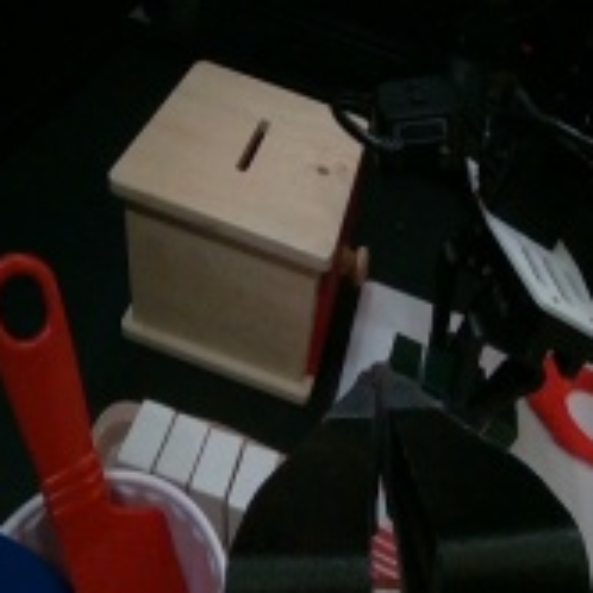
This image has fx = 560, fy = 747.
Find the distance between pixel [123, 12] and the camera. I need it in centimeters. Answer in a sentence. Answer: I'd say 68.4 centimeters.
In this picture, how far from the camera is pixel [305, 248], in centimeters? Answer in a sentence. Answer: Its depth is about 33.7 centimeters.
For this image, determine the depth of pixel [301, 158]. I need it in centimeters. Answer in a sentence. Answer: Its depth is about 39.0 centimeters.
How far is it from pixel [305, 248] over to pixel [123, 12], in centimeters? Tell me briefly. Answer: roughly 46.5 centimeters
Distance, pixel [301, 158] to pixel [162, 162], in centimeters? Tell me briefly. Answer: About 9.2 centimeters, straight-line.
